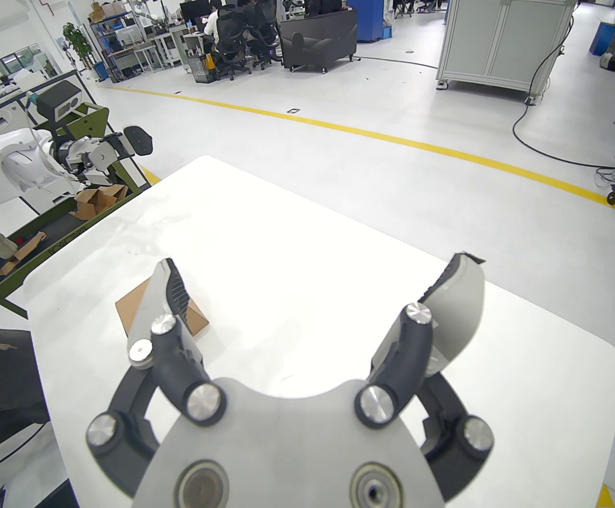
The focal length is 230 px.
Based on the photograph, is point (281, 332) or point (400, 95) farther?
point (400, 95)

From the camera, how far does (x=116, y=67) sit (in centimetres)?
292.4

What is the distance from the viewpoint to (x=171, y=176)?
666 mm

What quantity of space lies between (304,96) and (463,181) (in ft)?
6.083

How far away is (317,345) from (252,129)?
2160 mm

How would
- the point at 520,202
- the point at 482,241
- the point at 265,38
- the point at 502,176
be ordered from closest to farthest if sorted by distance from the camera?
1. the point at 482,241
2. the point at 520,202
3. the point at 502,176
4. the point at 265,38

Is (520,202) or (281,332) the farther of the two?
(520,202)

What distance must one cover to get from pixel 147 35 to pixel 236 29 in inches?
55.64

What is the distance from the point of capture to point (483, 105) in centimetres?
202.0

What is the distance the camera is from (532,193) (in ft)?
4.096

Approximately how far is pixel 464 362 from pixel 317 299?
0.708 feet

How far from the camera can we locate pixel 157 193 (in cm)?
62.4

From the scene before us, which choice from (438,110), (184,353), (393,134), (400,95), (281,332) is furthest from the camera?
(400,95)

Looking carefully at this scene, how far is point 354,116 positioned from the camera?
2.046 metres

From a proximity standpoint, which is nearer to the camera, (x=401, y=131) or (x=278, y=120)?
(x=401, y=131)

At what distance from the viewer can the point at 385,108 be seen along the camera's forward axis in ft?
6.950

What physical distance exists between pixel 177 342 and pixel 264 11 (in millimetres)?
3500

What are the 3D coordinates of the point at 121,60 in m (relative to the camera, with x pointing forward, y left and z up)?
(2.909, 2.470, 2.487)

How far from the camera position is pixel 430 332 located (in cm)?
7.2

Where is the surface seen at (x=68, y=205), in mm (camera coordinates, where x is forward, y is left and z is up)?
(919, 995, 154)

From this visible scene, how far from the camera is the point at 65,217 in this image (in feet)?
2.965

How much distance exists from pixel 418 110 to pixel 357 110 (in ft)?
1.818

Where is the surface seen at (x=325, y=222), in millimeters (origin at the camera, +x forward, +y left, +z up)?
(479, -49, 40)
